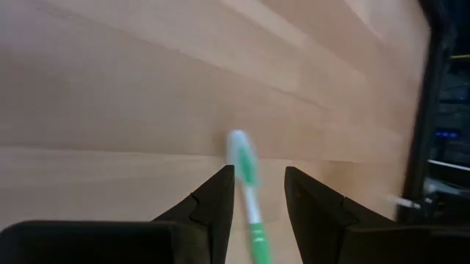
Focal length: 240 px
Is the green-and-white toothbrush inside 5.7 cm of the manipulator's finger tips? Reply YES or NO. YES.
